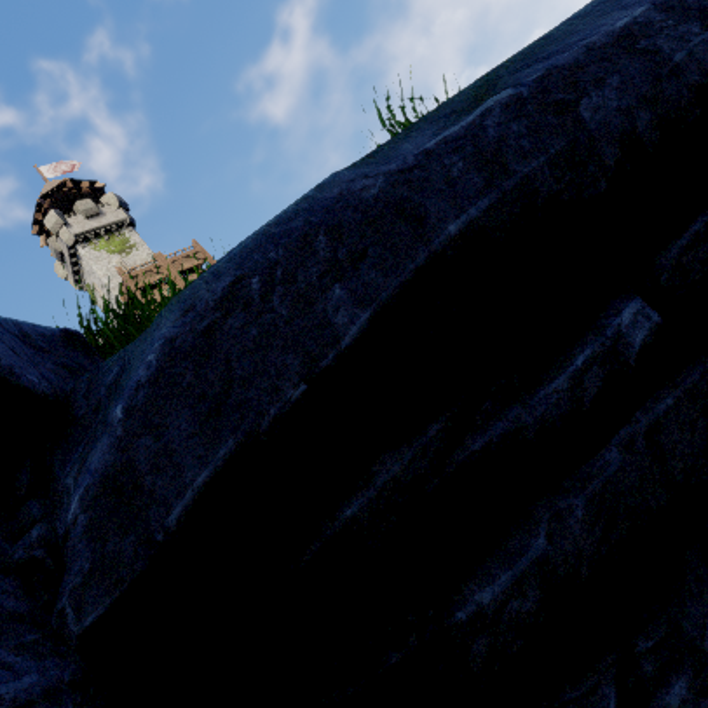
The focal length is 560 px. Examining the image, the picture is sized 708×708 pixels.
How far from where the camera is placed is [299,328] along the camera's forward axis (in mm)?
2011

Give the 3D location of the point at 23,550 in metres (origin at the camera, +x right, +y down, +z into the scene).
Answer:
(-1.27, 0.75, 1.99)

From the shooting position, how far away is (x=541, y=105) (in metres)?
2.42

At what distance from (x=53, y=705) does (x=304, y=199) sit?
6.60 feet

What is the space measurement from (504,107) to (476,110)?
109mm

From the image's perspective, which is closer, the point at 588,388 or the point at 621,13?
the point at 588,388

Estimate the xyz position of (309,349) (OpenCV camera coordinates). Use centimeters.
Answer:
(-17, -2, 198)

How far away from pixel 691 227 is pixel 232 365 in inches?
85.3

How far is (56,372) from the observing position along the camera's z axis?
290 centimetres

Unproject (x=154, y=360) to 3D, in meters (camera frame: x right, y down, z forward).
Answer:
(-0.79, 0.02, 2.12)

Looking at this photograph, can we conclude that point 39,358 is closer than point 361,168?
No

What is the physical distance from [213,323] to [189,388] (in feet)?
0.87

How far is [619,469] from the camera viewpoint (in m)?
2.63

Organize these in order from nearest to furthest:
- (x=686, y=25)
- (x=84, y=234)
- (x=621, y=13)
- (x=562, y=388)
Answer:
(x=562, y=388) < (x=686, y=25) < (x=621, y=13) < (x=84, y=234)

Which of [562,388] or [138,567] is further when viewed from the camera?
[562,388]

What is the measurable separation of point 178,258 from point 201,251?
1.91 m

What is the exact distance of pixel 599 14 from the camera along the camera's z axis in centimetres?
312

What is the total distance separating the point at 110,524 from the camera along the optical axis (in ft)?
6.24

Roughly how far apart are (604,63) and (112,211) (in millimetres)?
49153

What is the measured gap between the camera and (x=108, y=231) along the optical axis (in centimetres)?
4436

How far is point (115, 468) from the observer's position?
199 centimetres

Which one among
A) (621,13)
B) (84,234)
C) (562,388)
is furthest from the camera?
(84,234)

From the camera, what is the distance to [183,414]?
6.46 feet
